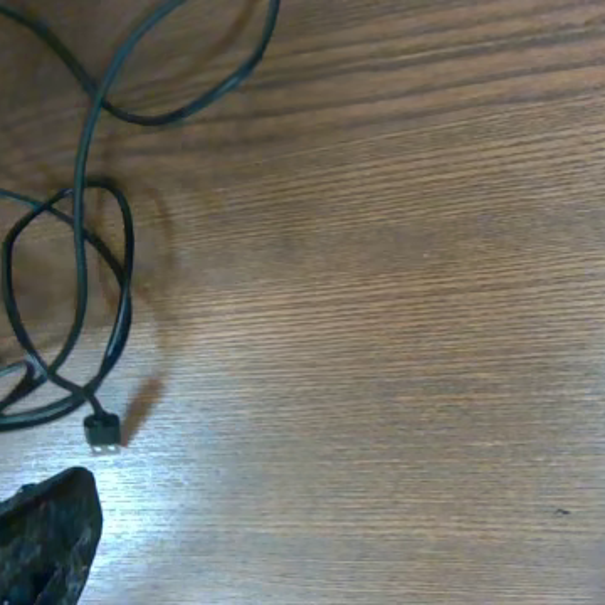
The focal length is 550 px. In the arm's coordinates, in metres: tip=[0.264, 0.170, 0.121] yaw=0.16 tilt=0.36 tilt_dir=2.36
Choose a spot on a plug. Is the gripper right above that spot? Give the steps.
Plug: pixel (103, 422)
Going straight down, the gripper lands at: (437, 344)
Error right in the picture ≈ -0.160 m
Error up in the picture ≈ -0.049 m
Picture right, in the arm's axes = (cos(yaw), sin(yaw)) = (cos(0.16), sin(0.16)) = (0.987, 0.159)
Picture up, in the arm's axes = (-sin(yaw), cos(yaw)) = (-0.159, 0.987)
Move = error right × picture right + error up × picture up = -0.160 × (0.987, 0.159) + (-0.049) × (-0.159, 0.987) = (-0.150, -0.074) m
New position = tip + move = (0.264, 0.170) + (-0.150, -0.074) = (0.114, 0.096) m
Distance to move = √((-0.150)² + (-0.074)²) = 0.167 m
Lined up (within 0.02 m)? 0.167 ≥ 0.02, so no
